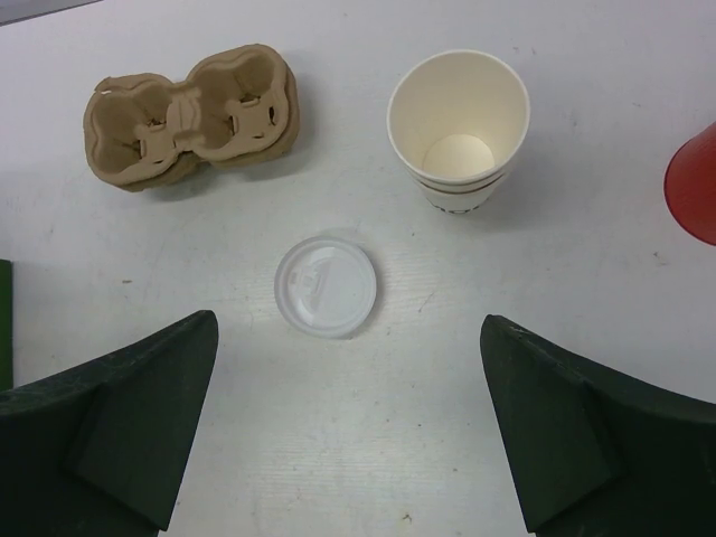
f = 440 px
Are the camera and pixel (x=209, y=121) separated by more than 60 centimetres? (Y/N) N.
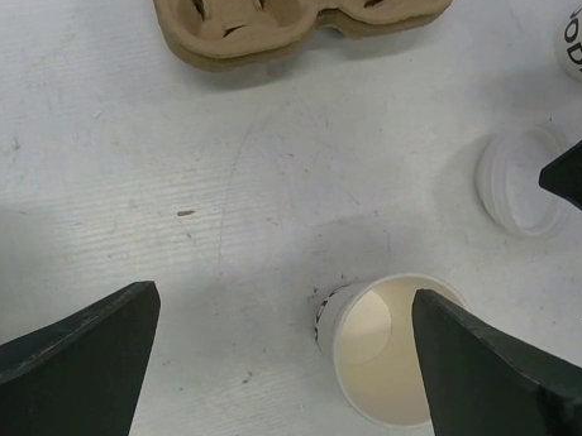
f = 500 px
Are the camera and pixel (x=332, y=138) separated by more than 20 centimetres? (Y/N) Y.
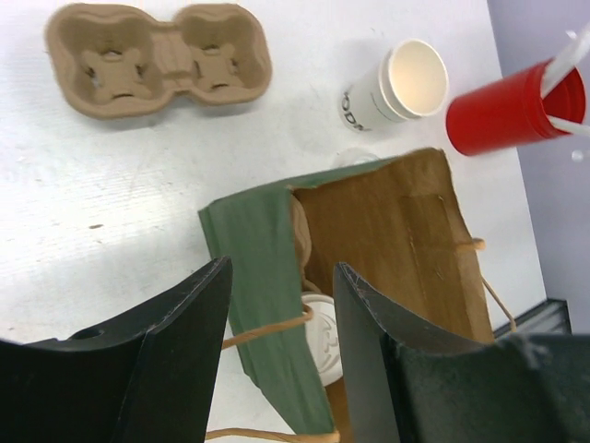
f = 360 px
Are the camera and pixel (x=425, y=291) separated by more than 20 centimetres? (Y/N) Y.
